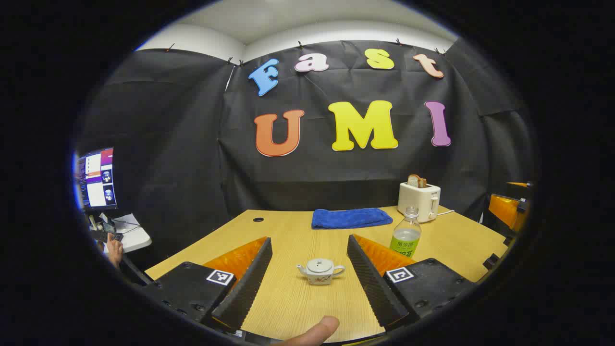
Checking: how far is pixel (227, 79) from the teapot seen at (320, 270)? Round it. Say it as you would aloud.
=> one hundred thirty-seven centimetres
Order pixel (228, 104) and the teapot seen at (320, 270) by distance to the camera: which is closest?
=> the teapot seen at (320, 270)
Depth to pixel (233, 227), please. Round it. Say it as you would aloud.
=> fifty-seven centimetres
